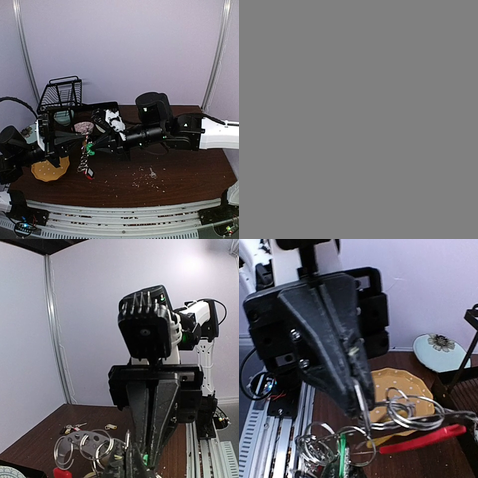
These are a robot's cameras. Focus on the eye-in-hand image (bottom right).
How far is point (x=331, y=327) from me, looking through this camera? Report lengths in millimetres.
Close to 93 millimetres.
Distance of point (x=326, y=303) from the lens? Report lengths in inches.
Roughly 4.0 inches from the viewpoint.
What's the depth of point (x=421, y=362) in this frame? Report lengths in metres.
Estimated at 0.584 metres.
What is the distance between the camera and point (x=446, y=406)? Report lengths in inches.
Looks like 17.4 inches.
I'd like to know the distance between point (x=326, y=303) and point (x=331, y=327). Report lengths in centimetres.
My estimate is 1.8 centimetres.
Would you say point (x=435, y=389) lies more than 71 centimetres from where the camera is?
Nope.
